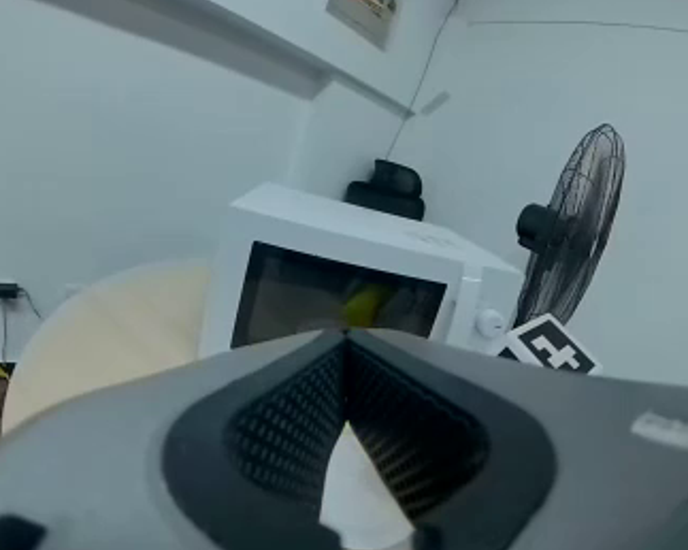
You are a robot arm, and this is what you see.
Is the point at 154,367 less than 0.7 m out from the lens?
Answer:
Yes
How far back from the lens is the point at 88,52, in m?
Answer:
0.655 m
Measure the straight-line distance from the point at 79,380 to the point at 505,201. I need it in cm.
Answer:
168.9 cm
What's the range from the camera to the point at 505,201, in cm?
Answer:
149.3 cm
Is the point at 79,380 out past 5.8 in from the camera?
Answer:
Yes
